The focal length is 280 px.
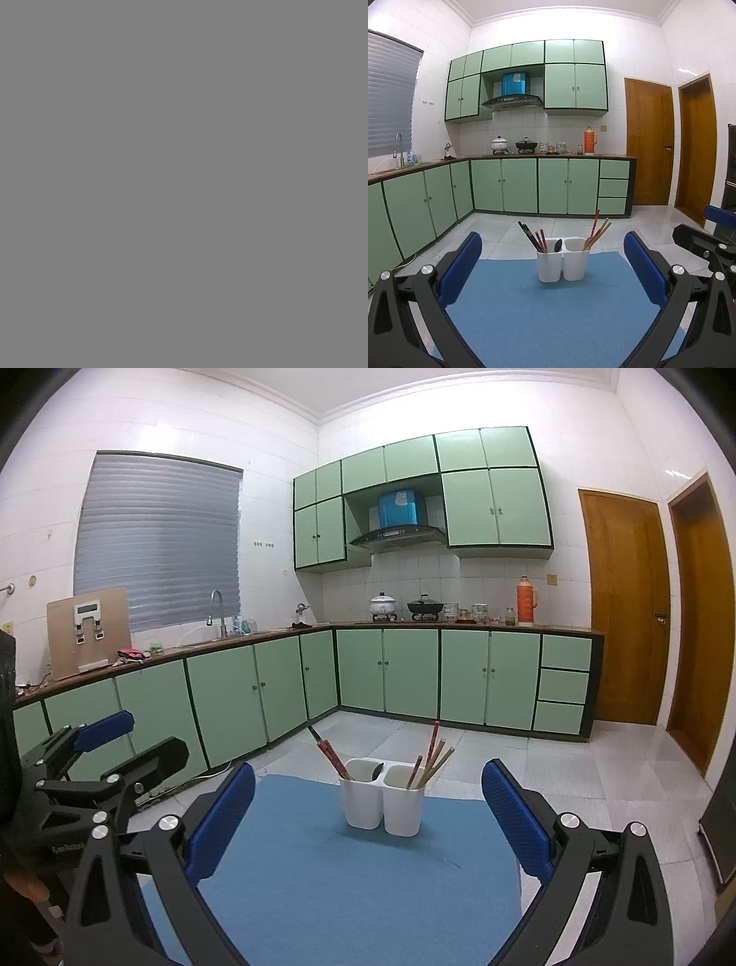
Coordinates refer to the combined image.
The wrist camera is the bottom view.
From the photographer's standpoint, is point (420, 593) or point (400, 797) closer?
point (400, 797)

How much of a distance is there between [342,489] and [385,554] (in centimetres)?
79.3

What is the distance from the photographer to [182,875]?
47 millimetres

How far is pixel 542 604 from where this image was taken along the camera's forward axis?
6.557 feet

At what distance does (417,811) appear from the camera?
45.3cm

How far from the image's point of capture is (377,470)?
76.54 inches

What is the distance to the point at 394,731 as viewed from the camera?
6.999ft

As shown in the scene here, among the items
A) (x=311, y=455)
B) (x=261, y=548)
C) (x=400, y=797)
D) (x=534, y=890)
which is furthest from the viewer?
(x=311, y=455)

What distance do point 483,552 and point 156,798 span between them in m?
2.827

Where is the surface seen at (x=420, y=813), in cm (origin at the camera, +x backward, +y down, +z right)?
(-46.2, 23.6, 9.4)

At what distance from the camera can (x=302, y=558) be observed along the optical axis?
2.574m

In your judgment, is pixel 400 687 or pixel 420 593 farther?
pixel 420 593

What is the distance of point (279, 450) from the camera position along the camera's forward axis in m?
2.138

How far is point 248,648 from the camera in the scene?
5.524ft

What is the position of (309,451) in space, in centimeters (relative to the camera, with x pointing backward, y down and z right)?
(-248.4, -271.9, -69.9)

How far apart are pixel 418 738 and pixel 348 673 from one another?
88.5 cm

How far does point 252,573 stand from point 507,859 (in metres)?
2.580
